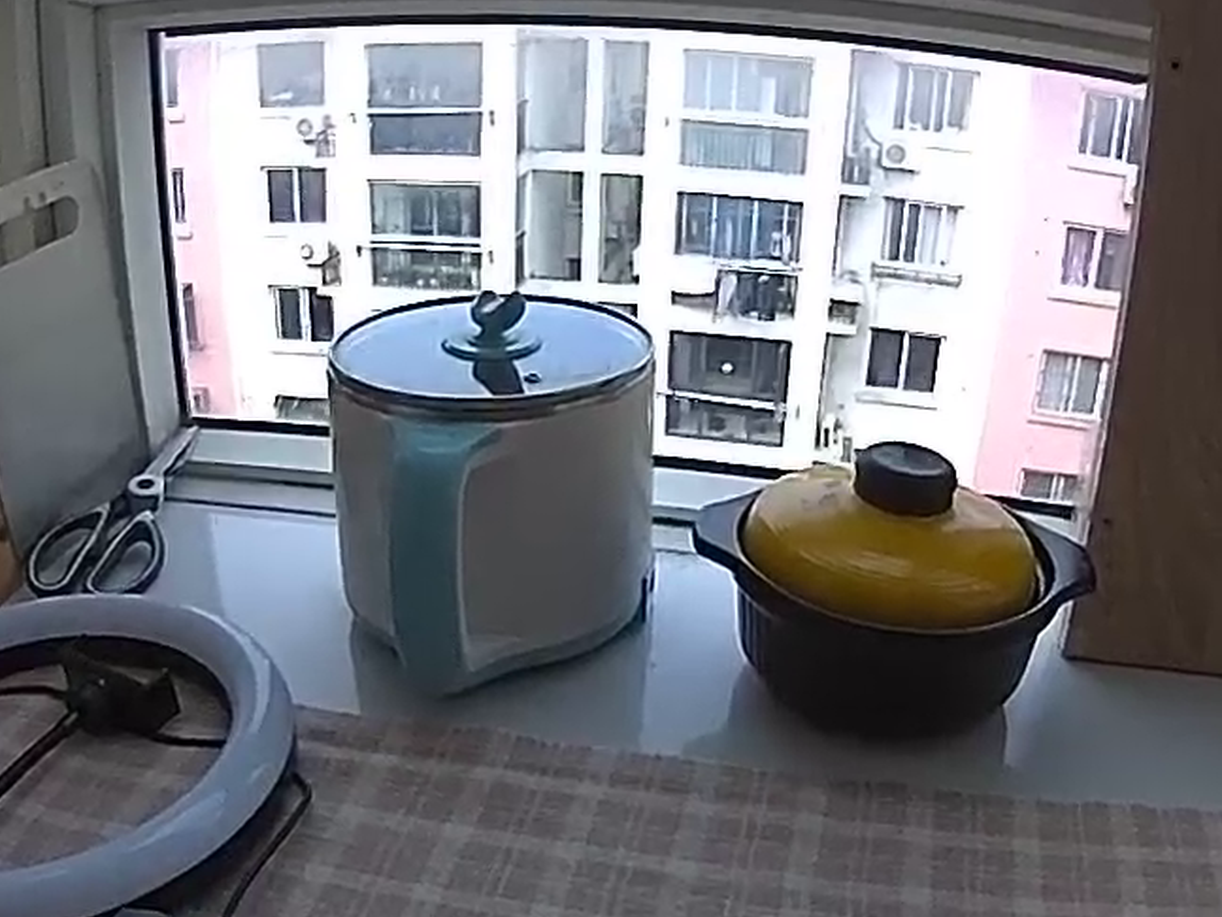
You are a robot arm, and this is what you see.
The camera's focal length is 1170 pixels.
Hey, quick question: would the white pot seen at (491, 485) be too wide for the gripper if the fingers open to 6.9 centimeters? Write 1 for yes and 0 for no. 1
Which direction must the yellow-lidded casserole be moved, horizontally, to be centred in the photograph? Left.
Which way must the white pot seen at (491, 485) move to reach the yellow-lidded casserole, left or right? Right.
